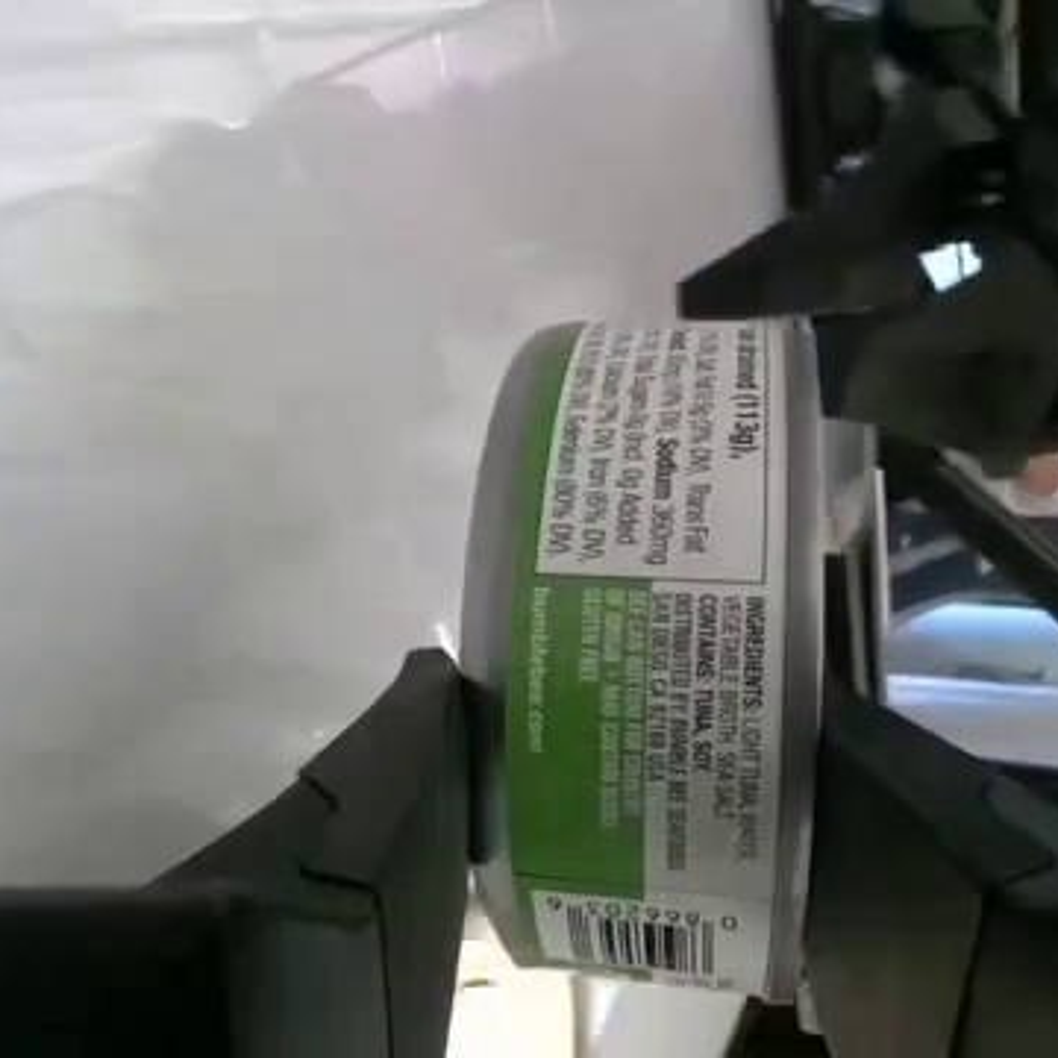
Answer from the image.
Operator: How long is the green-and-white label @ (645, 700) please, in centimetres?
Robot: 6.6 centimetres
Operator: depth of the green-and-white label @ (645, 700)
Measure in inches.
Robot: 3.4 inches
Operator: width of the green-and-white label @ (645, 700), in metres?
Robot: 0.024 metres
